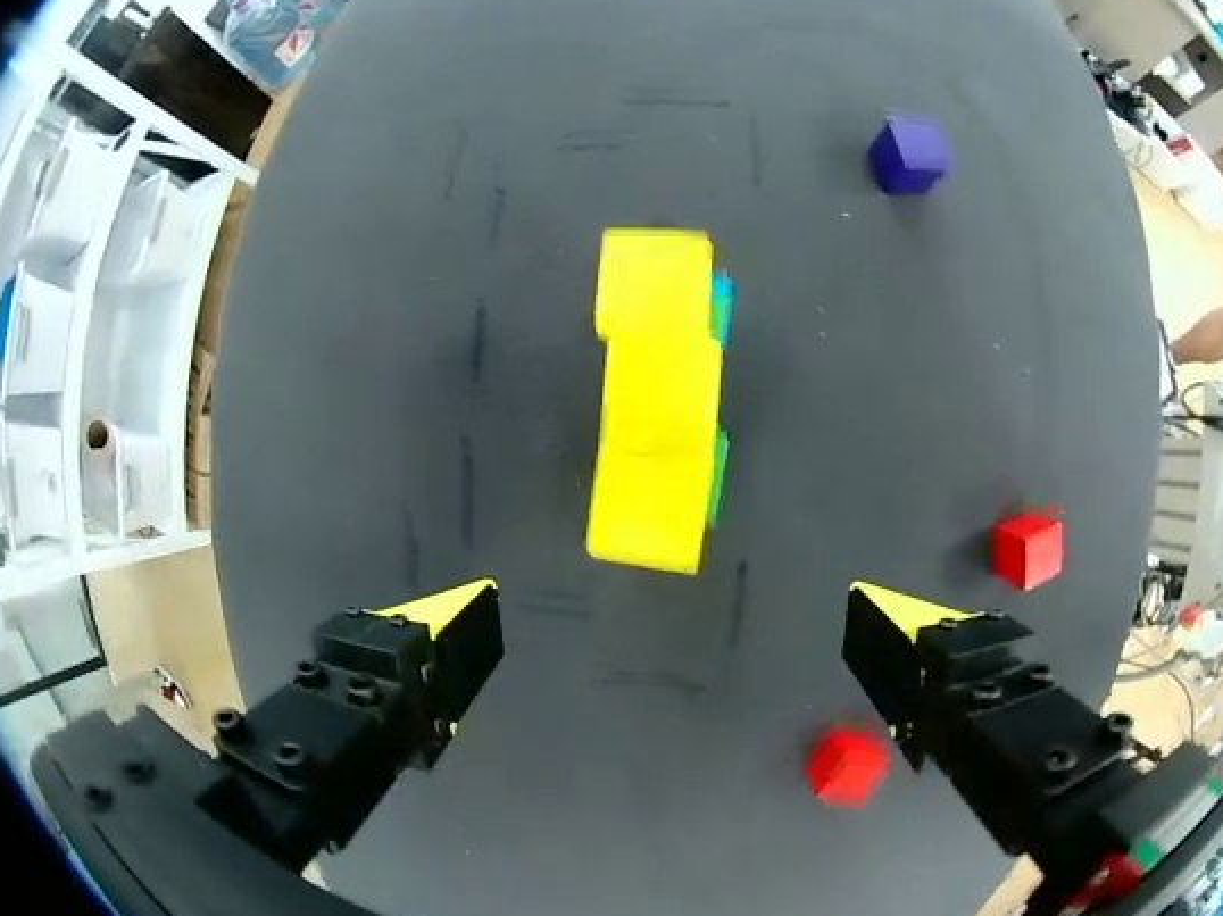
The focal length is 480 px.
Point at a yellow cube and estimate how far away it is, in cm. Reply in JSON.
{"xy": [655, 273], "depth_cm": 12.7}
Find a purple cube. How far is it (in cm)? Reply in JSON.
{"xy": [908, 153], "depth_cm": 18.9}
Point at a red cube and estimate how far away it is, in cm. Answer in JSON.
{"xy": [1028, 539], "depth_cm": 18.4}
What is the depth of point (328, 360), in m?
0.214
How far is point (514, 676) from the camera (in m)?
0.210
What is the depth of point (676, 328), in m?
0.127
